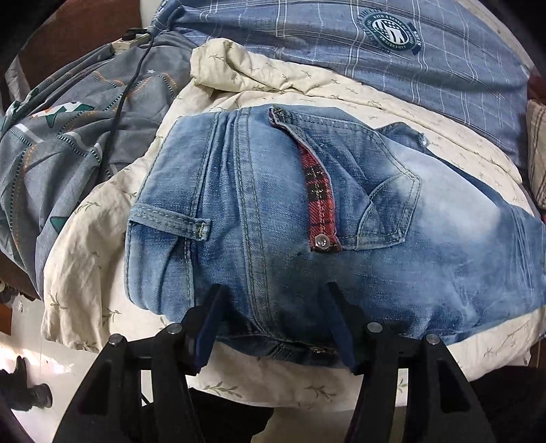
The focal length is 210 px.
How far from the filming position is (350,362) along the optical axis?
63mm

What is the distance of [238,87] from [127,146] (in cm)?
19.4

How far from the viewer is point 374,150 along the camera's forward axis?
148mm

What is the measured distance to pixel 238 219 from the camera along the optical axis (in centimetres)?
11.0

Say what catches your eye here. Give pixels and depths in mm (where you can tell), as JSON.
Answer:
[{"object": "cream leaf-print sheet", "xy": [102, 218], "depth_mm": 123}, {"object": "round badge", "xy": [392, 30]}, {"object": "grey patterned quilt", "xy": [68, 129]}]

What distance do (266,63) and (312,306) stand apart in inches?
15.77

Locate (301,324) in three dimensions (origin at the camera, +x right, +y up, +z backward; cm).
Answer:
(1.6, -4.9, -10.5)

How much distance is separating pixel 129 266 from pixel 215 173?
7.5 centimetres

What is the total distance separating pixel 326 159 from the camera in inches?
5.27

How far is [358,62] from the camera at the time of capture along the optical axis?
0.288 meters

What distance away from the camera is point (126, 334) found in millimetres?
122

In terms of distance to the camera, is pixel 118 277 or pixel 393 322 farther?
pixel 118 277

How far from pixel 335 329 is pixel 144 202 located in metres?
0.120

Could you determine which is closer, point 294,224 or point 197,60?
point 294,224

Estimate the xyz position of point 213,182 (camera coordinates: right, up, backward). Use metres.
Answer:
(-0.034, 0.030, -0.116)

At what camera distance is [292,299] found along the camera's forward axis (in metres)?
0.107

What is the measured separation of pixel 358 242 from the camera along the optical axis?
11.9 centimetres
